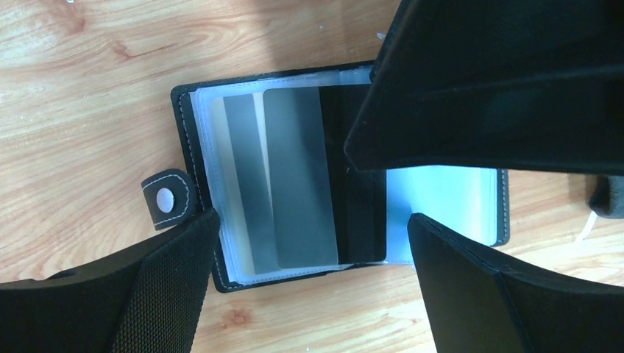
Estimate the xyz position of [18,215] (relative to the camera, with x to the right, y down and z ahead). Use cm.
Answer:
(-14.0, 1.7, 14.7)

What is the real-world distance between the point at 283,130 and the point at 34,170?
116 mm

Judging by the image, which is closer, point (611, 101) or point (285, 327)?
point (611, 101)

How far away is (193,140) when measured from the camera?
0.148 metres

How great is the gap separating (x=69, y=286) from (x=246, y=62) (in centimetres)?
11.3

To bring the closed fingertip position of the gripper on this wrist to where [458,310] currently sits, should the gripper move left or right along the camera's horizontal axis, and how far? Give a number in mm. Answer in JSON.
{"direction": "right", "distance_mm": 46}

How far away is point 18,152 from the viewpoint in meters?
0.142

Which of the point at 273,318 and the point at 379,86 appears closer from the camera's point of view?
the point at 379,86

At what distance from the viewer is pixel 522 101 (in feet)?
0.237

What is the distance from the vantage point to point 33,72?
136 mm

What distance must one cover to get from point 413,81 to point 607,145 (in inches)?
1.67

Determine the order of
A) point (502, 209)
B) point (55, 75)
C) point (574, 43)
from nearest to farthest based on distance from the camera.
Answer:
point (574, 43)
point (55, 75)
point (502, 209)

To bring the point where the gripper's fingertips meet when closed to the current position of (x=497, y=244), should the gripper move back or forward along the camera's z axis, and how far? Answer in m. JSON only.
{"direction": "forward", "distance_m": 0.023}

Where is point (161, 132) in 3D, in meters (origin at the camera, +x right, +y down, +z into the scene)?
(-0.073, -0.022, 0.147)

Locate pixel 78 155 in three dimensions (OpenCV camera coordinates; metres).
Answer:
(-0.111, -0.011, 0.145)

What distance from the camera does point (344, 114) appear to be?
0.495 feet

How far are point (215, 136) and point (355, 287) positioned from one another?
10.8cm

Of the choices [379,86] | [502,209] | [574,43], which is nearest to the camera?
[574,43]

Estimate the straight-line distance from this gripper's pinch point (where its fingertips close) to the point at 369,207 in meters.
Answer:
0.029

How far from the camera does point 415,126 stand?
89mm

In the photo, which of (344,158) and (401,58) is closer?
(401,58)

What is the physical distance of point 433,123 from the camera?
87 mm

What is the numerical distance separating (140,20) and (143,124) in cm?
4.5

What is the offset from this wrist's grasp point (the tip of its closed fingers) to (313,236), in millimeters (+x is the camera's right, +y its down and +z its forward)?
(-2, 10, 12)

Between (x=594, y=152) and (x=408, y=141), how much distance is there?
1.68 inches

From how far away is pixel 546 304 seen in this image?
0.206 feet

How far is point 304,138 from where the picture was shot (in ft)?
0.500
